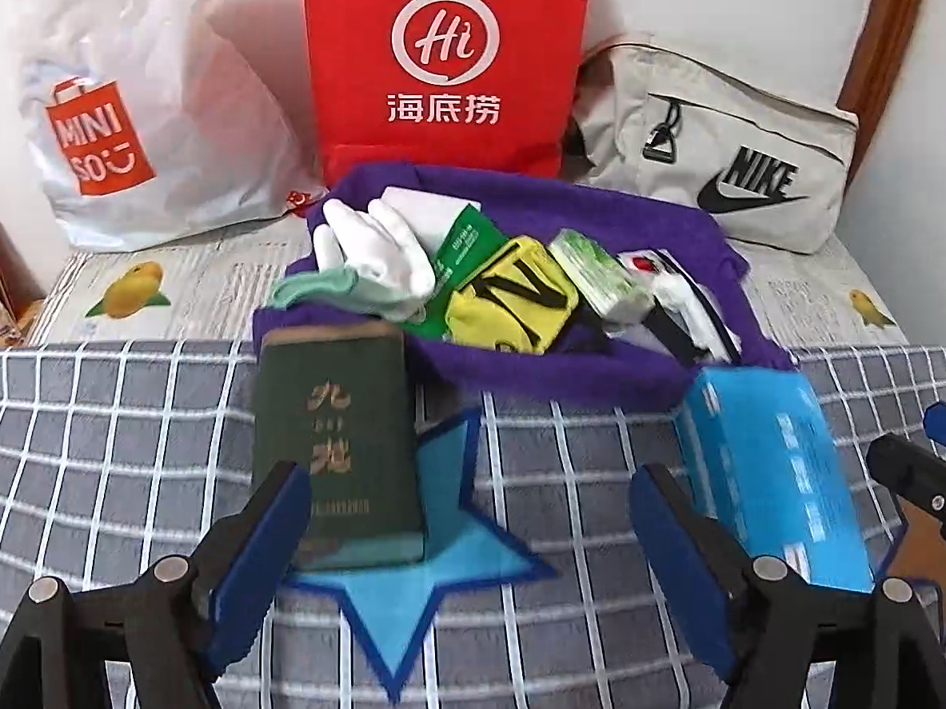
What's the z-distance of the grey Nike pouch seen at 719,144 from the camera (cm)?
39.8
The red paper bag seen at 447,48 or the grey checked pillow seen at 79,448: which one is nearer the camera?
grey checked pillow
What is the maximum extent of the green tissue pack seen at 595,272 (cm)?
8.8
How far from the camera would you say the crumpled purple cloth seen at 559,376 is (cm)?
29.4
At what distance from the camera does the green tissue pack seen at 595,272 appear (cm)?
33.4
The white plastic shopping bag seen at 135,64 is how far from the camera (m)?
0.237
